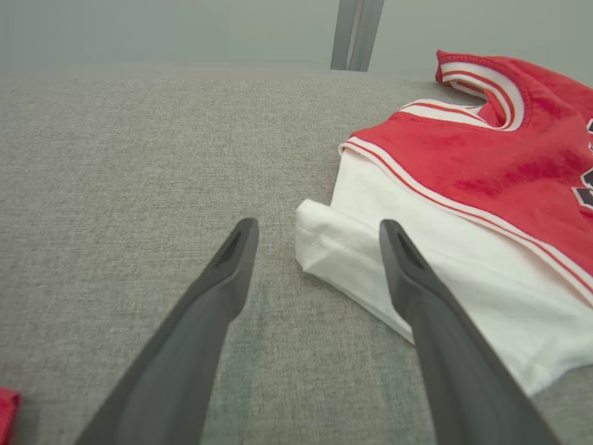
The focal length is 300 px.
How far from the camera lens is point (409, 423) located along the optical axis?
0.104 meters

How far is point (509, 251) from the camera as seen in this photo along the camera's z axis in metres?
0.136

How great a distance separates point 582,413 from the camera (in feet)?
0.352

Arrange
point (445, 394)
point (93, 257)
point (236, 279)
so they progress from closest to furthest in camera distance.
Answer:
point (445, 394) → point (236, 279) → point (93, 257)

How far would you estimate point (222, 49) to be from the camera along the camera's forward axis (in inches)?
21.94

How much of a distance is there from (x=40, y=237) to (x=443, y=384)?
0.170 metres

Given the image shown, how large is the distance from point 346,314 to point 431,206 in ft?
0.237

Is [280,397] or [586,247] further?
[586,247]

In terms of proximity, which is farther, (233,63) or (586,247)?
(233,63)

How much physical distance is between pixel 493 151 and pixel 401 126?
58 mm

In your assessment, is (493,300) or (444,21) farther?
(444,21)

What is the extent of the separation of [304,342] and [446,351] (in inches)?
2.53

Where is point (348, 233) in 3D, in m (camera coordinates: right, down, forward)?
(0.020, 0.004, 0.119)

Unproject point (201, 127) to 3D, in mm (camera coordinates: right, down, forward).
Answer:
(-64, -64, 204)

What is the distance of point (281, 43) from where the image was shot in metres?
0.560

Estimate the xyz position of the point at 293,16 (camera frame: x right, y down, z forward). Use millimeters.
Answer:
(-6, -370, 527)

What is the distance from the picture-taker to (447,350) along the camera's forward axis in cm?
6.4

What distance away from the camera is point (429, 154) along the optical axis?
0.182 meters

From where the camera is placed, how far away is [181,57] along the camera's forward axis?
56.1cm

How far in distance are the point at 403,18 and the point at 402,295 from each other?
62.4cm

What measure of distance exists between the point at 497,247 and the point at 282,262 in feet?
0.329

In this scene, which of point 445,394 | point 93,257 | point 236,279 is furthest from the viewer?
point 93,257

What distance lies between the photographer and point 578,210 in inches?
6.36
